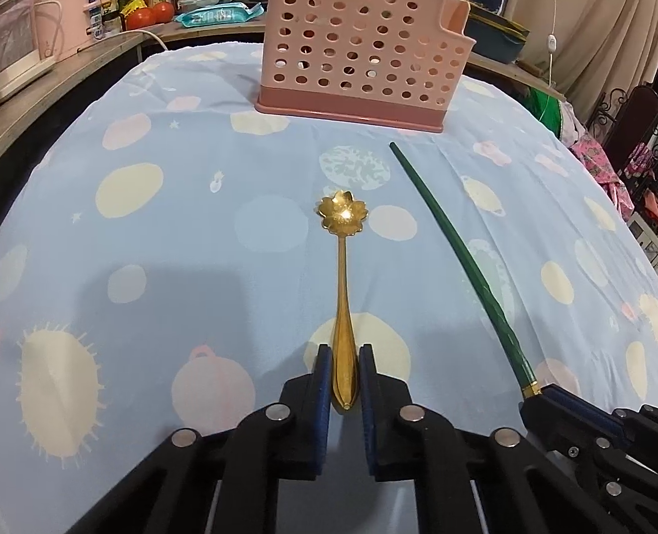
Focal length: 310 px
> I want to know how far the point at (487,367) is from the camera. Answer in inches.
5.2 in
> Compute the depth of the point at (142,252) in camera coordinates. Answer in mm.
145 mm
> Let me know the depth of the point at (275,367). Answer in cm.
12.1 cm
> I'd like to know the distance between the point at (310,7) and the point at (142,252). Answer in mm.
210 mm
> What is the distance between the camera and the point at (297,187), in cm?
18.8 cm
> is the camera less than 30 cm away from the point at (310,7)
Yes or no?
yes
